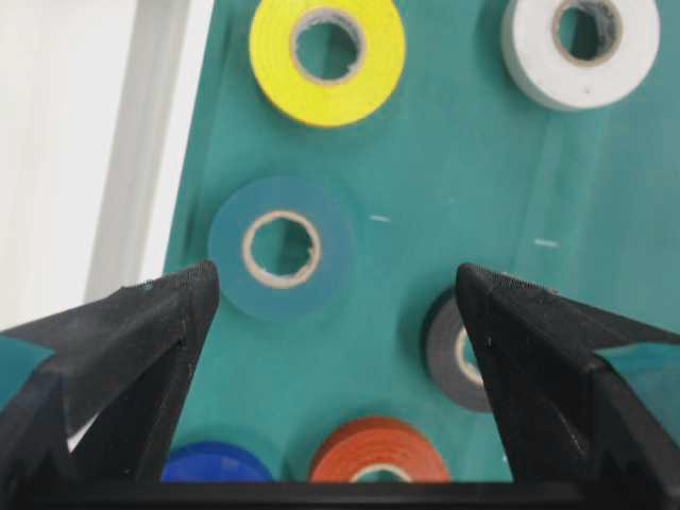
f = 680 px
Query: Where along the depth axis is the spot at (472, 468), counting from the camera? Round it. Say it as you would aloud.
Result: thirty-seven centimetres
Query: Assess if the spot at (143, 368) is at a larger distance from the camera than the spot at (476, 463). Yes or no?
Result: no
Query: Check whether the distance from the camera to the spot at (344, 160) is below 85 centimetres. Yes or no?
Result: yes
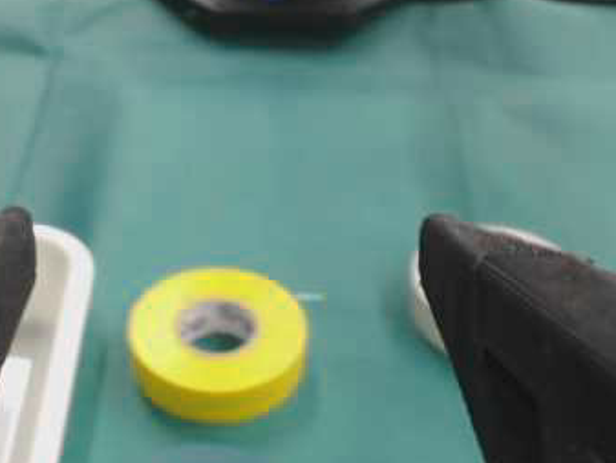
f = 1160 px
Query: Where along the depth axis is the spot at (216, 233), counting from the camera? Round it. Say it as you would aloud.
Result: fifty-eight centimetres
Query: Assess if the spot at (59, 443) is at a larger distance from the camera than the spot at (392, 79). Yes or no?
Result: no
Query: Check whether the distance from the camera to the spot at (507, 26) is below 100 centimetres. Yes or no?
Result: yes
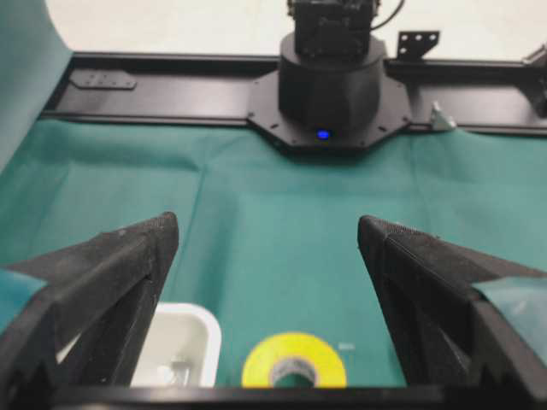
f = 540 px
Query: Where along the depth axis is the spot at (414, 298), counting from the camera? Round it. Say it as you would aloud.
Result: thirteen centimetres
Query: Assess if the spot at (368, 280) is at a larger distance from the camera than the spot at (529, 179). Yes or no?
Result: no
Query: Check whether the distance from the camera to the spot at (219, 298) is below 30 centimetres. Yes or no?
Result: no
